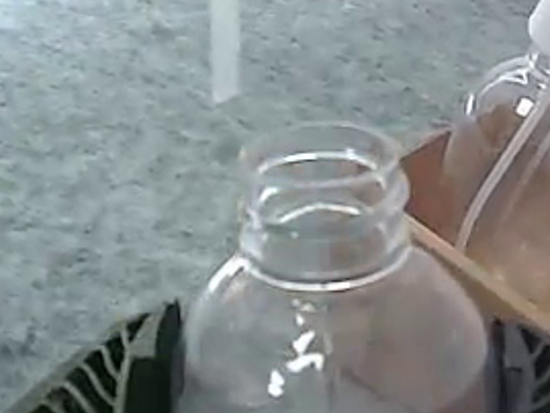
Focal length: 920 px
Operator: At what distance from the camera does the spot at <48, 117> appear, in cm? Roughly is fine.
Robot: 36cm
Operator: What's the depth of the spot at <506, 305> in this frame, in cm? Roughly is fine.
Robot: 24cm
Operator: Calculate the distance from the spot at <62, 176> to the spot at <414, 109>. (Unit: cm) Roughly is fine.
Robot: 16cm
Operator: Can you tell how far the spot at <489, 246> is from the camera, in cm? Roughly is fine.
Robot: 26cm
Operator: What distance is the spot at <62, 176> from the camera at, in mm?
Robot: 334mm
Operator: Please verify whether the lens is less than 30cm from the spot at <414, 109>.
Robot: Nope
